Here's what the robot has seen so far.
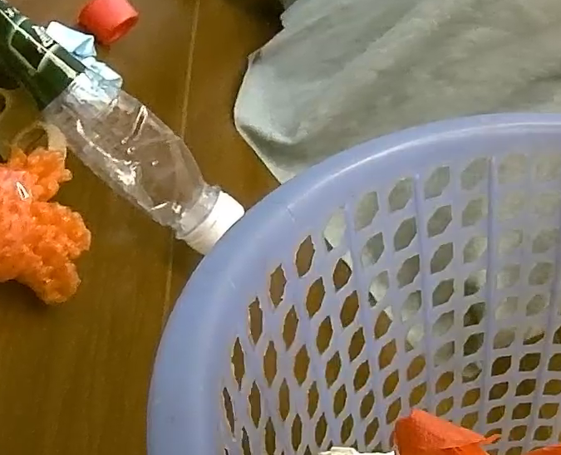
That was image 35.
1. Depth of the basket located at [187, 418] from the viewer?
~3.7 inches
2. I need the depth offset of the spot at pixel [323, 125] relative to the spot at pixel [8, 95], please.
~9.3 inches
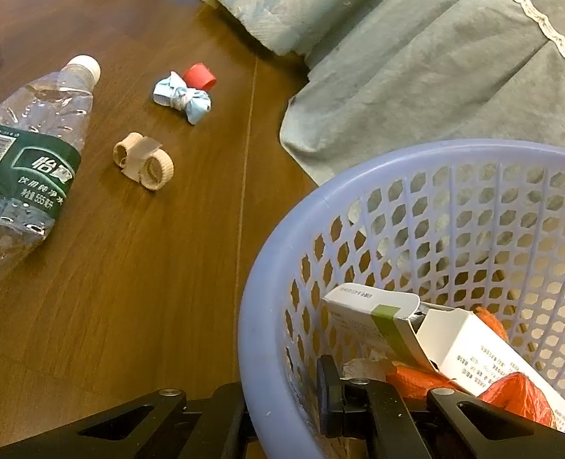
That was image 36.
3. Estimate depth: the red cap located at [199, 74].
~15.2 inches
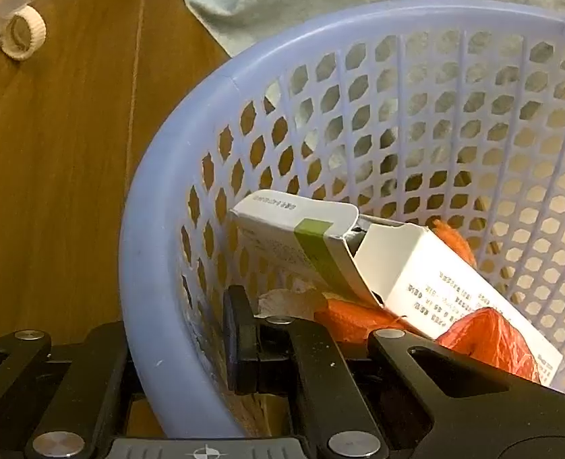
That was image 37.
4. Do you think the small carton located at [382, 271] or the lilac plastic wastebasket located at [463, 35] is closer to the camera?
the small carton
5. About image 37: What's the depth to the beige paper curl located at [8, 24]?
~8.5 inches
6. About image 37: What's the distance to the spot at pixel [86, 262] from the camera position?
~8.7 inches
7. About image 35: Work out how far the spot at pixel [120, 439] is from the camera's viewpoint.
~8.4 inches
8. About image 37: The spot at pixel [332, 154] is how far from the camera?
~8.2 inches
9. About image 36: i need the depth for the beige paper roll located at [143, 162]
~10.1 inches
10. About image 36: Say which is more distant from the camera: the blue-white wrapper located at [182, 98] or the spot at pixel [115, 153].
the blue-white wrapper located at [182, 98]
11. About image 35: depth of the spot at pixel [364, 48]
~19.6 inches
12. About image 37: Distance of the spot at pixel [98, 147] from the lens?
~10.2 inches
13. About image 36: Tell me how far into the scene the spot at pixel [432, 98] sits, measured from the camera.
~17.0 inches
